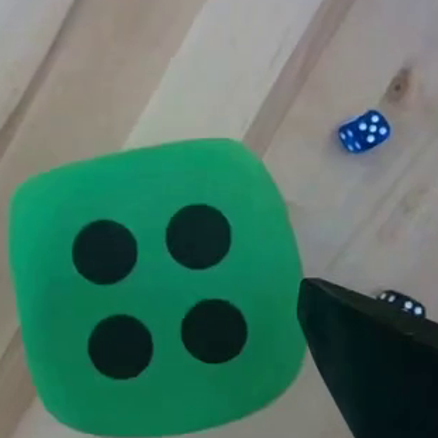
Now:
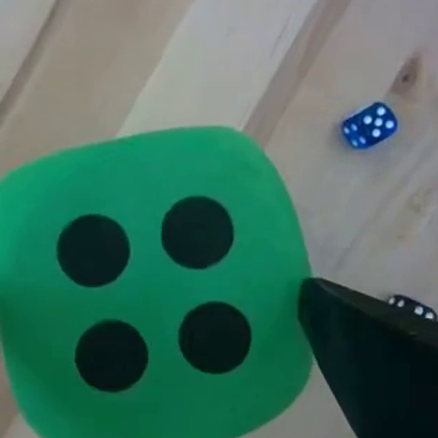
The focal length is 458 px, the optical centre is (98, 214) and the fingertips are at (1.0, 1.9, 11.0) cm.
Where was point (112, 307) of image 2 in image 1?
[121, 303]
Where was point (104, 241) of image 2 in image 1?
[114, 244]
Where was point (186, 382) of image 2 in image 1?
[187, 371]
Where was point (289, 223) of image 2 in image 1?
[283, 229]
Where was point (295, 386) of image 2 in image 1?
[287, 376]
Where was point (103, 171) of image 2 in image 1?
[120, 181]
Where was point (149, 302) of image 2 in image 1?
[155, 298]
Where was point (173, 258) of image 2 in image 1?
[177, 259]
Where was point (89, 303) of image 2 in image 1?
[100, 299]
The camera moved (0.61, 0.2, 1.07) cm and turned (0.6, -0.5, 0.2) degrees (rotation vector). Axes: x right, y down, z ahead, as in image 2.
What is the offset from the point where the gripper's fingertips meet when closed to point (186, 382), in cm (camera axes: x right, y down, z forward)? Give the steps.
In image 1: (187, 371)
Lens distortion: small
Corrected for the turn = (187, 371) rotated by (-0.6, 0.5, -0.2) degrees = (192, 376)
Parallax in x = 192 − 186 = 6 px, too small to triangulate
Estimated depth ≈ 10.7 cm
Right of the camera = (x − centre x) × depth / focal length = (186 − 98) × 10.7 / 458 = 2.1 cm
Down from the camera = (y − centre y) × depth / focal length = (382 − 214) × 10.7 / 458 = 3.9 cm
Offset = (right, down, depth) − fingertips = (2.1, 3.9, 10.7) − (1.0, 1.9, 11.0) = (1.1, 2.0, -0.3) cm
Between the fingers? no
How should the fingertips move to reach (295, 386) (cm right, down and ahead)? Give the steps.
In image 1: (287, 376)
Lens distortion: small
Corrected for the turn = (287, 376) rotated by (-0.6, 0.5, -0.2) degrees = (293, 381)
Parallax in y = 381 − 386 = -5 px, too small to triangulate
Estimated depth ≈ 10.8 cm
Right of the camera = (x − centre x) × depth / focal length = (295 − 98) × 10.8 / 458 = 4.6 cm
Down from the camera = (y − centre y) × depth / focal length = (386 − 214) × 10.8 / 458 = 4.1 cm
Offset = (right, down, depth) − fingertips = (4.6, 4.1, 10.8) − (1.0, 1.9, 11.0) = (3.6, 2.2, -0.2) cm
Between the fingers? no
